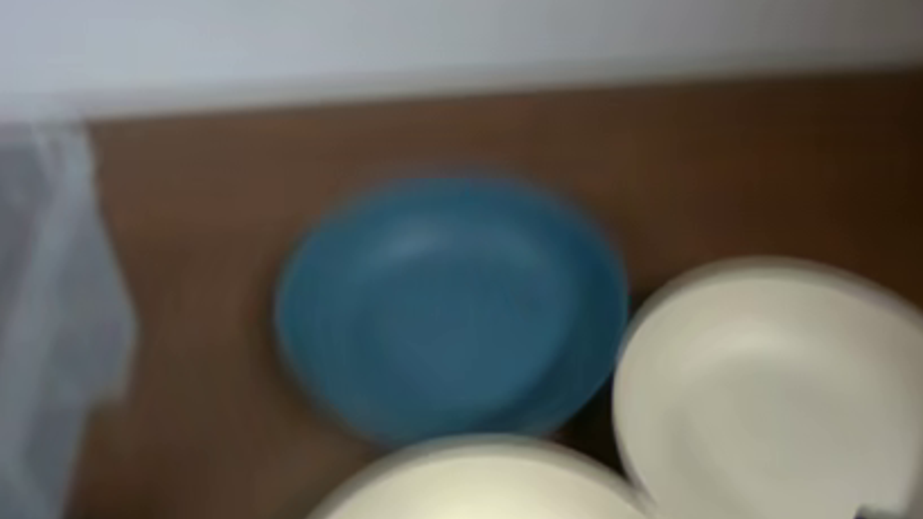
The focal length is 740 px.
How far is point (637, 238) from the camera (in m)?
0.52
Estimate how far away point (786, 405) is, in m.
0.42
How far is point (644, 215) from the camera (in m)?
0.53
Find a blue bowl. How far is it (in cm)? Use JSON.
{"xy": [452, 292], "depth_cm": 48.5}
